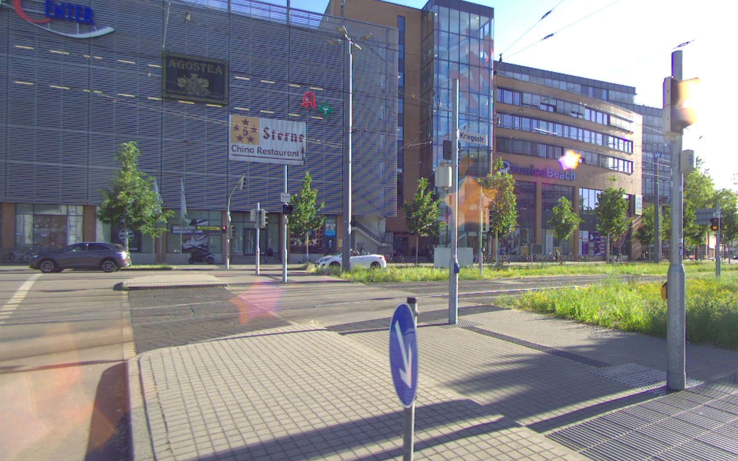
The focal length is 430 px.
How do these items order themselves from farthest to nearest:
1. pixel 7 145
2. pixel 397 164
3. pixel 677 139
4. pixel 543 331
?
pixel 397 164 > pixel 7 145 > pixel 543 331 > pixel 677 139

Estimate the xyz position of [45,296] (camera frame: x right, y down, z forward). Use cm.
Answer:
(-834, 164, 1147)

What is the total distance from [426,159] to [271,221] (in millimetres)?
20379

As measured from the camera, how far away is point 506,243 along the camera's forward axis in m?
56.5

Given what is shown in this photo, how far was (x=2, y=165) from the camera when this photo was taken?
34.8 meters

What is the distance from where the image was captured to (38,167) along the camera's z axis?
35.2 metres

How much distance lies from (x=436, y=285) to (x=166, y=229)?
30.9 meters

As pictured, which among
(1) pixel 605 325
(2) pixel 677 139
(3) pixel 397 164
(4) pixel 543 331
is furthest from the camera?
(3) pixel 397 164

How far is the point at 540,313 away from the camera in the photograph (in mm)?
9001

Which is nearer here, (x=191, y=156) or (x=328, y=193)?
(x=191, y=156)

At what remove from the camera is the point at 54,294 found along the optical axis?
12.1 metres

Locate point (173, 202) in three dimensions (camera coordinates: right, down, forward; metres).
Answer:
(-16.89, -2.32, 38.24)

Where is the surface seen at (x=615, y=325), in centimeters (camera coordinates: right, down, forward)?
(458, 169, 779)

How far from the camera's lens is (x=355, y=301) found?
36.9ft

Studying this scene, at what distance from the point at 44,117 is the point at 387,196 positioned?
2962cm

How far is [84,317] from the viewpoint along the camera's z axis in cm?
851

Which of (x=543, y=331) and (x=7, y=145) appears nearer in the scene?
(x=543, y=331)

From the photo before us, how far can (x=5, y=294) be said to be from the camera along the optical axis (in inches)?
476

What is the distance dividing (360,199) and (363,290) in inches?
1254

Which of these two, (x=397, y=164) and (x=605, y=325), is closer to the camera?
(x=605, y=325)

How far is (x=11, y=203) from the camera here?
116 ft

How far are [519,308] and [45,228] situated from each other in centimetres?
3942

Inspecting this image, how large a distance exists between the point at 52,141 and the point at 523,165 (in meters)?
50.8
